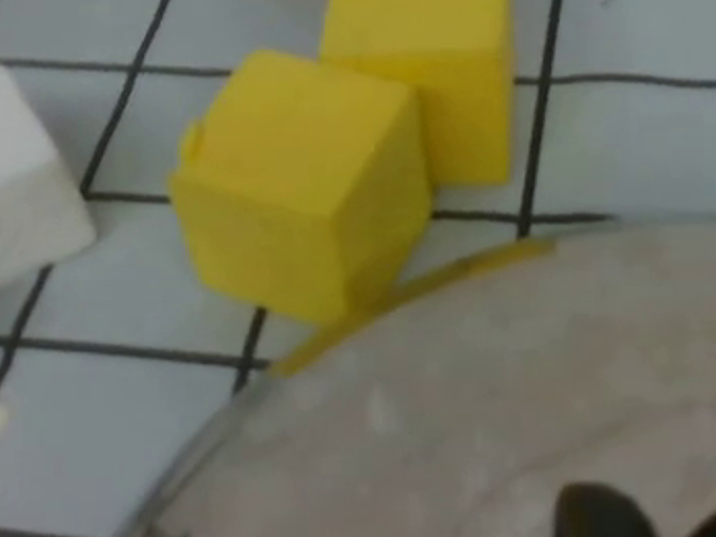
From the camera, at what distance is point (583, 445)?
0.602 ft

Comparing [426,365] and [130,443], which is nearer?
[426,365]

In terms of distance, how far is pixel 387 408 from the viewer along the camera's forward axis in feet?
0.628

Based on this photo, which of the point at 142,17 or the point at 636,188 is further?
the point at 142,17

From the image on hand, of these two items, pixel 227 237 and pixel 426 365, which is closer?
pixel 426 365

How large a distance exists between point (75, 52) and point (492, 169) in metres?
0.121

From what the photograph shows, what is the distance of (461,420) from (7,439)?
10.6cm

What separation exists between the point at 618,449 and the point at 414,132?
9.1cm

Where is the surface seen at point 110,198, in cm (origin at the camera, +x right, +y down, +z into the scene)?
(-5.8, -1.6, 28.9)

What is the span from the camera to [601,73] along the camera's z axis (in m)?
0.297

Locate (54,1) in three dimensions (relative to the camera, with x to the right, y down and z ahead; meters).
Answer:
(-0.083, -0.073, 0.340)

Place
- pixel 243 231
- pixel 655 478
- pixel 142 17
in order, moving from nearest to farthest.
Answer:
pixel 655 478
pixel 243 231
pixel 142 17

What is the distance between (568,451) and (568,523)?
7.7cm

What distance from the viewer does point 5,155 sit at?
10.53 inches

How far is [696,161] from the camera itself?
27.6 centimetres

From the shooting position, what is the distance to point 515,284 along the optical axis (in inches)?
8.11

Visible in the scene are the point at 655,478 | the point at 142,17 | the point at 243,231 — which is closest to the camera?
the point at 655,478

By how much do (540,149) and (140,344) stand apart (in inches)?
3.88

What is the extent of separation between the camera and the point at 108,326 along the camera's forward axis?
0.868ft

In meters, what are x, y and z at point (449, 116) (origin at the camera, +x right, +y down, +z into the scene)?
(0.019, -0.032, 0.263)

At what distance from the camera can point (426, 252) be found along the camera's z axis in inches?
10.39

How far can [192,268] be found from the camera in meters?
0.272

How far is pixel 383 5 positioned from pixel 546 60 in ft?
0.180
